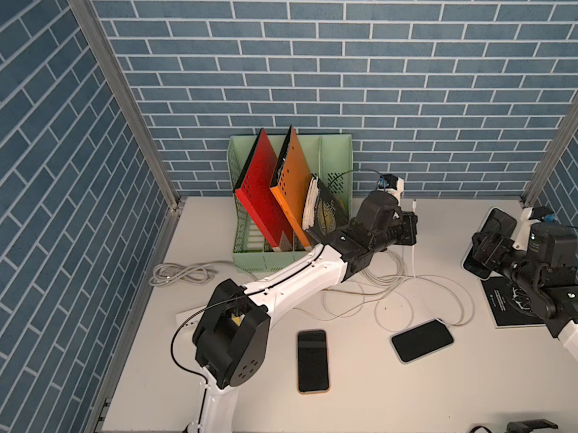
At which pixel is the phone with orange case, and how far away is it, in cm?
(312, 344), 90.3 cm
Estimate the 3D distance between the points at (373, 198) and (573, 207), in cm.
71.6
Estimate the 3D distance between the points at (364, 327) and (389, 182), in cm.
39.3
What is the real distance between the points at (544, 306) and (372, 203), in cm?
30.8
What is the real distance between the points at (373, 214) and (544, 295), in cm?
29.2
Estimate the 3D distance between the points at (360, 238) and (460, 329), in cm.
45.0
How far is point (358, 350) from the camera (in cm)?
90.6
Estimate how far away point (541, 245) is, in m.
0.585
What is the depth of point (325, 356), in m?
0.886
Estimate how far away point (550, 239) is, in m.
0.566
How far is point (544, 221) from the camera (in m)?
0.679
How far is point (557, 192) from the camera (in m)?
1.138
